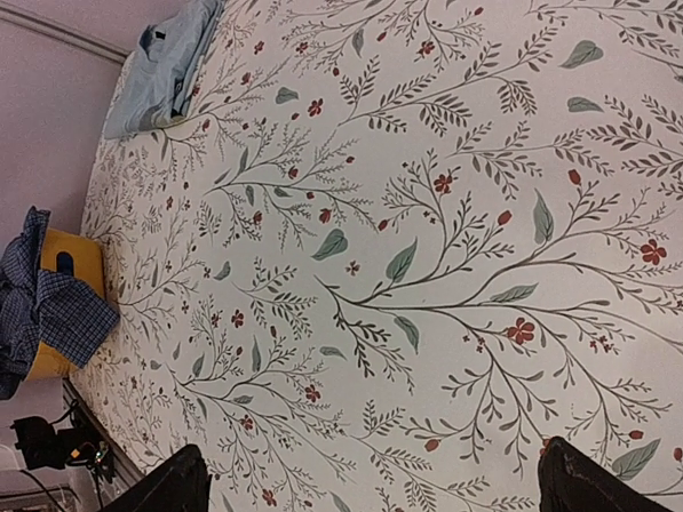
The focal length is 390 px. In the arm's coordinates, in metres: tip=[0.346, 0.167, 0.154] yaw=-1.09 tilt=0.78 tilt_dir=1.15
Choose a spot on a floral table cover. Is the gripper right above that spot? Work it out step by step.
Floral table cover: at (423, 245)
Spot straight below the gripper: (501, 382)
Error right in the image ≈ -0.046 m
Error up in the image ≈ 0.088 m
Image right, in the arm's axes = (cos(yaw), sin(yaw)) = (cos(-1.09), sin(-1.09)) = (0.462, -0.887)
Image up, in the arm's axes = (-sin(yaw), cos(yaw)) = (0.887, 0.462)
Move = error right * image right + error up * image up = -0.046 * (0.462, -0.887) + 0.088 * (0.887, 0.462) = (0.057, 0.081) m
Target = tip + move = (0.346, 0.167) + (0.057, 0.081) = (0.403, 0.248) m
Distance to move = sqrt(0.057^2 + 0.081^2) = 0.099 m
Lined up (within 0.02 m)? 0.099 >= 0.02, so no
